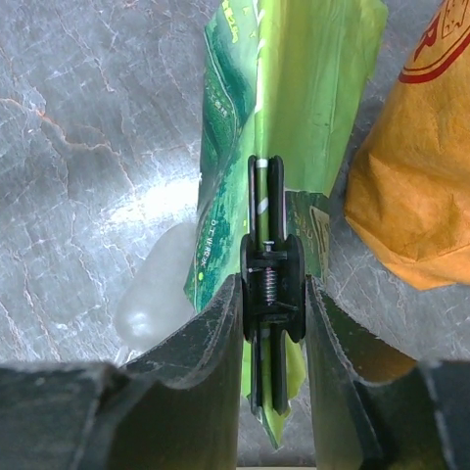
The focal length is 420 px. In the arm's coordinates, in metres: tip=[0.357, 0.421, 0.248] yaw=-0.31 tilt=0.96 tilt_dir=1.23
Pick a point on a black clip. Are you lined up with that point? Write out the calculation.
Black clip: at (272, 269)
Where the gripper would land, going straight down: (275, 285)
Error right in the picture ≈ -0.001 m
Error up in the picture ≈ 0.006 m
Picture right, in the arm's axes = (cos(yaw), sin(yaw)) = (cos(-0.31), sin(-0.31)) = (0.952, -0.305)
Picture up, in the arm's axes = (-sin(yaw), cos(yaw)) = (0.305, 0.952)
Move = error right * picture right + error up * picture up = -0.001 * (0.952, -0.305) + 0.006 * (0.305, 0.952) = (0.001, 0.006) m
New position = tip + move = (0.357, 0.421) + (0.001, 0.006) = (0.358, 0.427) m
Distance to move = sqrt(0.001^2 + 0.006^2) = 0.006 m
Lined up (within 0.02 m)? 0.006 < 0.02, so yes
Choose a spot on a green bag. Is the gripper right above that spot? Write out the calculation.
Green bag: at (293, 48)
Where the gripper would land, going straight down: (275, 285)
Error right in the picture ≈ 0.009 m
Error up in the picture ≈ 0.097 m
Picture right, in the arm's axes = (cos(yaw), sin(yaw)) = (cos(-0.31), sin(-0.31)) = (0.952, -0.305)
Picture up, in the arm's axes = (-sin(yaw), cos(yaw)) = (0.305, 0.952)
Move = error right * picture right + error up * picture up = 0.009 * (0.952, -0.305) + 0.097 * (0.305, 0.952) = (0.038, 0.090) m
New position = tip + move = (0.357, 0.421) + (0.038, 0.090) = (0.395, 0.511) m
Distance to move = sqrt(0.038^2 + 0.090^2) = 0.098 m
Lined up (within 0.02 m)? 0.098 >= 0.02, so no
